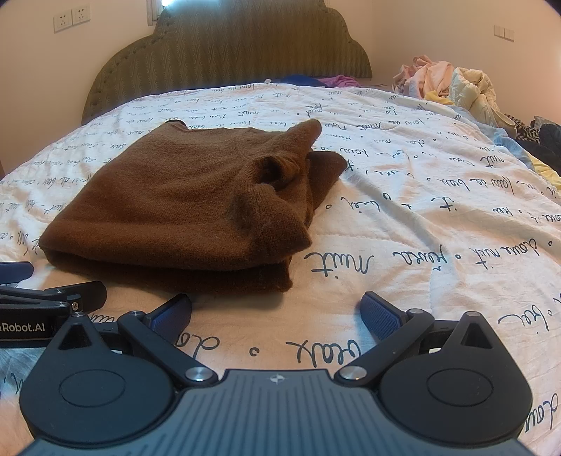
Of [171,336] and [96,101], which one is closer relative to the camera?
[171,336]

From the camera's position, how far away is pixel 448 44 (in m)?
1.287

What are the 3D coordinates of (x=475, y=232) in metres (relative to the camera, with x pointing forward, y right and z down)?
(0.181, 0.173, -0.003)

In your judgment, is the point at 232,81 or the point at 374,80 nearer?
the point at 232,81

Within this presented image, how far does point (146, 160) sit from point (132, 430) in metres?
0.230

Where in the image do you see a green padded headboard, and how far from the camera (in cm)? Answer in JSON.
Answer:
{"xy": [228, 53], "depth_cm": 109.1}

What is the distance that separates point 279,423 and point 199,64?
1373 mm

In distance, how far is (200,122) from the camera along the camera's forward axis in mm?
450

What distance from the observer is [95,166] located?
12.16 inches

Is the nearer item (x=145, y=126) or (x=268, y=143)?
(x=268, y=143)

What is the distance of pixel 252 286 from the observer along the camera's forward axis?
0.477 feet

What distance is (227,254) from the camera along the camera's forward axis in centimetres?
13.0

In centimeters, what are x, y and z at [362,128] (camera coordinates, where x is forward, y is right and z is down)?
(41.0, 14.7, -18.6)

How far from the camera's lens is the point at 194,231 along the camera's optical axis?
5.91 inches

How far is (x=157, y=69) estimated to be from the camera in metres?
0.919

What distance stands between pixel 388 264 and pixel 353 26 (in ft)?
7.531

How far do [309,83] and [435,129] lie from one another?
2.558ft

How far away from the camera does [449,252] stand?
0.536 ft
